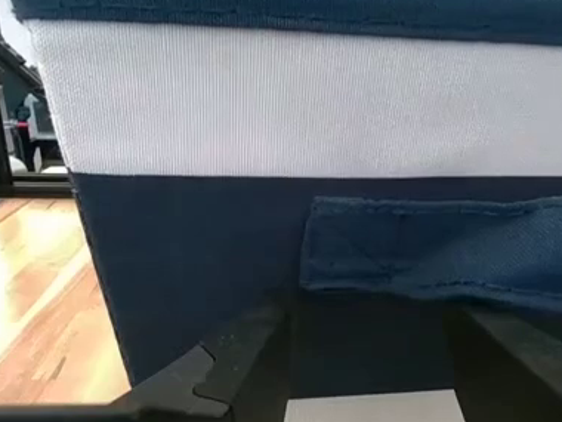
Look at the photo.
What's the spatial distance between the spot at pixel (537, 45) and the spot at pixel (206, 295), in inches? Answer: 3.3in
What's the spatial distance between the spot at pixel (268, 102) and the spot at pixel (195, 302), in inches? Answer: 1.8in
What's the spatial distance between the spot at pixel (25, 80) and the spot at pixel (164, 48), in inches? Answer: 28.4in
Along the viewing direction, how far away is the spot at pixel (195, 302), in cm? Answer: Approximately 10.7cm.
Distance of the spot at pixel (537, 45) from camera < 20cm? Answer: yes
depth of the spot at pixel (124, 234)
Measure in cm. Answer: Depth: 9.9cm.
